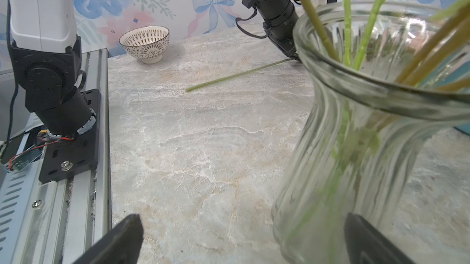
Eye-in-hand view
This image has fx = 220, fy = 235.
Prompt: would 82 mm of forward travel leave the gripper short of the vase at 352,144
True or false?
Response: False

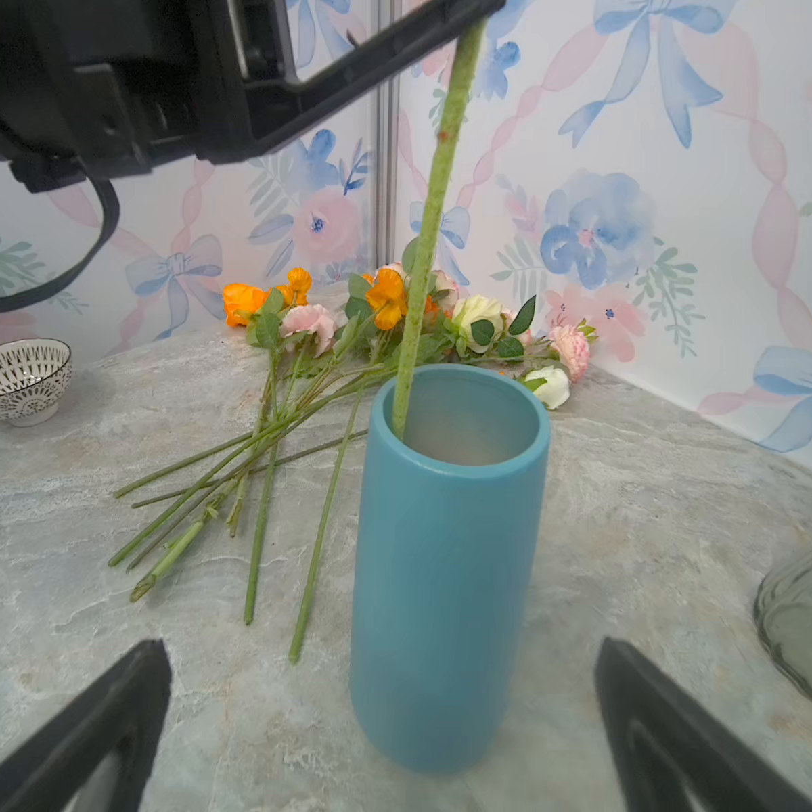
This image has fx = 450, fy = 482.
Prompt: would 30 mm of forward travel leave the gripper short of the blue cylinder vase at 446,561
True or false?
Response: True

